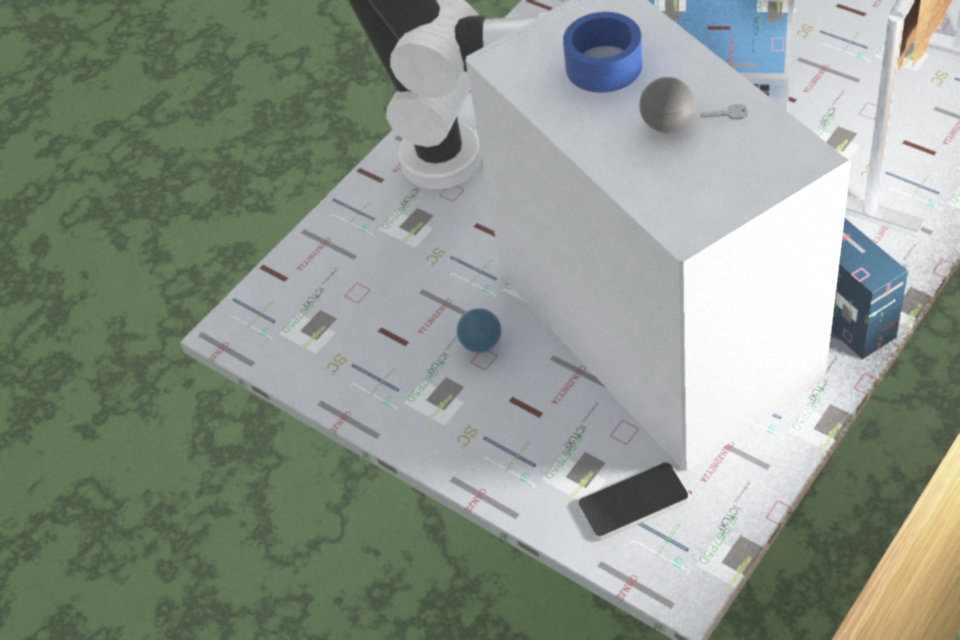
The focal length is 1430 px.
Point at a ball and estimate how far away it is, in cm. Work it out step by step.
Pixel: (667, 104)
Edges: (639, 105), (694, 105)
Size in the image = 694 − 639 = 55 px
Physical size ≈ 6.5 cm
Depth = focal length × physical size ÷ size in the image = 1430 × 6.5 ÷ 55 = 169.0 cm
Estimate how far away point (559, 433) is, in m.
2.028
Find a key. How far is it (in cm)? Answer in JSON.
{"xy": [731, 112], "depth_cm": 175.5}
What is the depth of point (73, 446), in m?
2.999
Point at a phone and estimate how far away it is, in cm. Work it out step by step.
Pixel: (633, 500)
Edges: (585, 521), (680, 479)
Size in the image = √((680 − 585)² + (521 − 479)²) = 104 px
Physical size ≈ 14.3 cm
Depth = focal length × physical size ÷ size in the image = 1430 × 14.3 ÷ 104 = 196.6 cm
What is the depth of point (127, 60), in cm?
375.8
